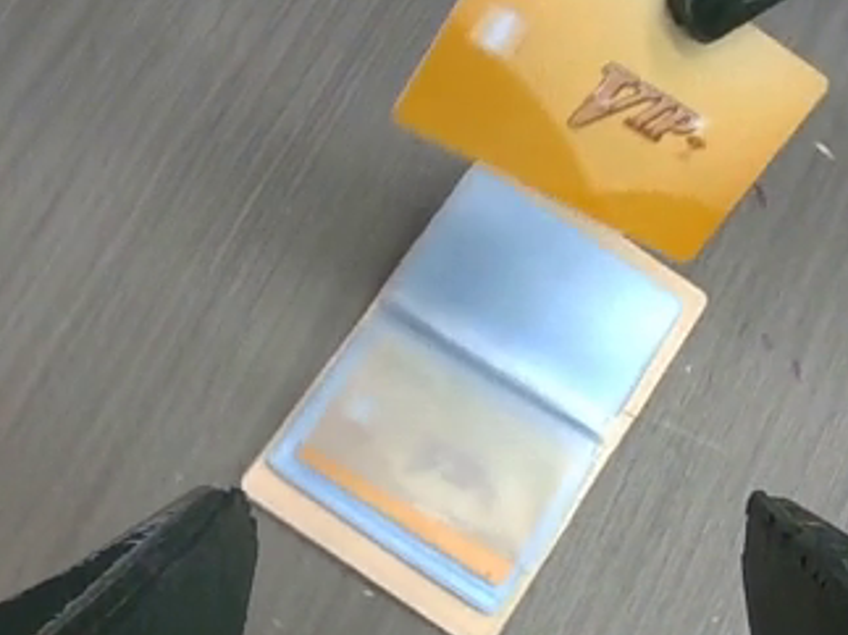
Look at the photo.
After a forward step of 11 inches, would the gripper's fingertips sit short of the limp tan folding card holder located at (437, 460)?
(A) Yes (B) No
B
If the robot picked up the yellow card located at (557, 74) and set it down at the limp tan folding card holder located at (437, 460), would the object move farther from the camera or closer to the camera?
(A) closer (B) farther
B
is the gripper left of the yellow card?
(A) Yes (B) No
A
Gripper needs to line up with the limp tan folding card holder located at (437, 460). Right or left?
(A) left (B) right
A
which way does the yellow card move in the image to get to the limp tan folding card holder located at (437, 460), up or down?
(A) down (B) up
A
